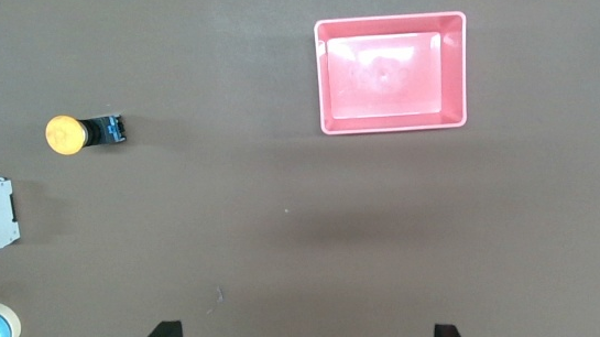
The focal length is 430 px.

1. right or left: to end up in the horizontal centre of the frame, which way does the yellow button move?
Right.
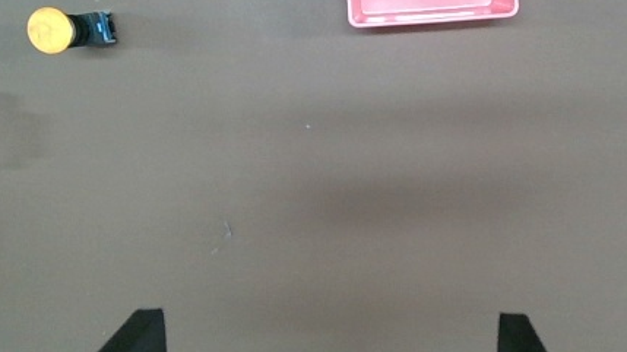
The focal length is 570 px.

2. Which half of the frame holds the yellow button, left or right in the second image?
Left.
